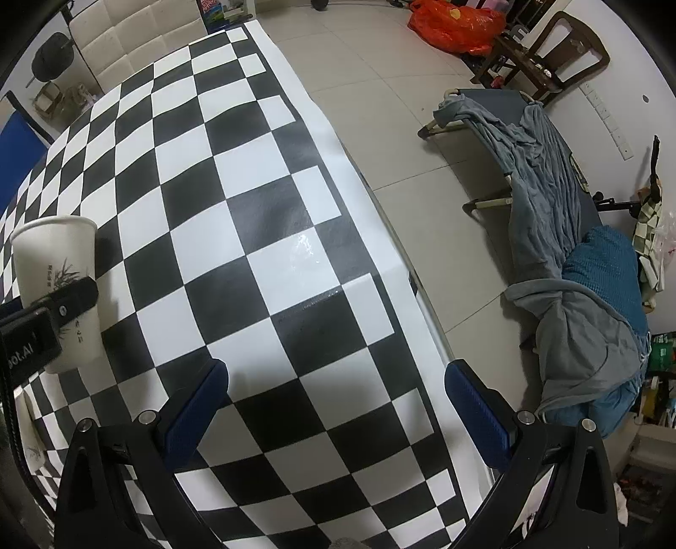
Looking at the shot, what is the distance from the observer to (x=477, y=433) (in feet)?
0.252

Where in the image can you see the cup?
[55, 287]

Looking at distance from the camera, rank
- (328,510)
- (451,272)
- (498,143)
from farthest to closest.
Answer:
(451,272)
(498,143)
(328,510)

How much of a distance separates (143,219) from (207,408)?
131 millimetres

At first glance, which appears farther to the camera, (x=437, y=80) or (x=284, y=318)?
(x=437, y=80)

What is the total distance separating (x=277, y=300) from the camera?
0.142m

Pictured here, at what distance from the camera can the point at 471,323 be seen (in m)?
0.912

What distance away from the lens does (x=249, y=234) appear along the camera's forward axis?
0.471 ft

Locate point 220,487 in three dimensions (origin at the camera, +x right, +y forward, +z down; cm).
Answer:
(-7.9, 12.5, 13.5)

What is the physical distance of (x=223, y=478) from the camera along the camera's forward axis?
127mm

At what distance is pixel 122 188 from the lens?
0.135 m

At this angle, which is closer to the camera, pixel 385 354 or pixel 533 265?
pixel 385 354

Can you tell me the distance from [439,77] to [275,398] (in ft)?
5.248

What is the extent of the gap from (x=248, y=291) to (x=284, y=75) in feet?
0.571

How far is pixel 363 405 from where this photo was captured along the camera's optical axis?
0.465 feet

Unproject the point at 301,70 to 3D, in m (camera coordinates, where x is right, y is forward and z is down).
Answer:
(-0.168, 0.909, -1.026)

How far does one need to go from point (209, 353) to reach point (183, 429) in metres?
0.071

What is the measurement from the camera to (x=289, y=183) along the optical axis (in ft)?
0.488
